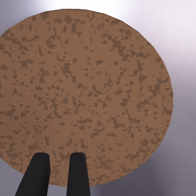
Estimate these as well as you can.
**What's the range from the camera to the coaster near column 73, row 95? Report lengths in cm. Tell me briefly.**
Looks like 12.3 cm.

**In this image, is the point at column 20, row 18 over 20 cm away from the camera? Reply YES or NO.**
NO

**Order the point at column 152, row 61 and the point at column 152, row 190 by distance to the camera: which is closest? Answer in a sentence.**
That's the point at column 152, row 61.

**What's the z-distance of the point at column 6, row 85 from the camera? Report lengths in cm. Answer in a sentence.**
It's 12.0 cm away.

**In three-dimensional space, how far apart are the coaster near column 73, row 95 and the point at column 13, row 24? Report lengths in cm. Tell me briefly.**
roughly 4.2 cm

